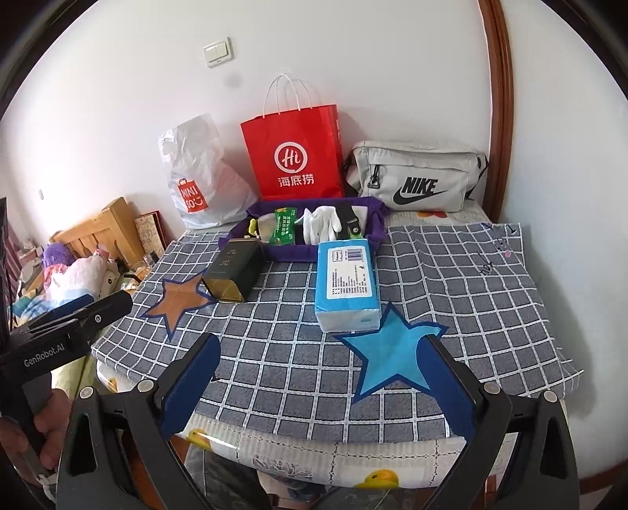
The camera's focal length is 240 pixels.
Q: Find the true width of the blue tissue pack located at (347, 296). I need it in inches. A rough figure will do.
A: Somewhere near 3 in.
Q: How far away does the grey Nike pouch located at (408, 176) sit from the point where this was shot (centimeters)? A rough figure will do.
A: About 53 cm.
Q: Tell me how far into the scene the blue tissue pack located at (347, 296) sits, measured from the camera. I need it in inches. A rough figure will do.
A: It's 13 in away.
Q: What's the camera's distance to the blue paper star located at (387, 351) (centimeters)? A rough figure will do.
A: Maybe 31 cm.
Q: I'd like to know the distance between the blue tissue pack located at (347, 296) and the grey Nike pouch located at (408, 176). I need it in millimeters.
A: Straight line: 372 mm.
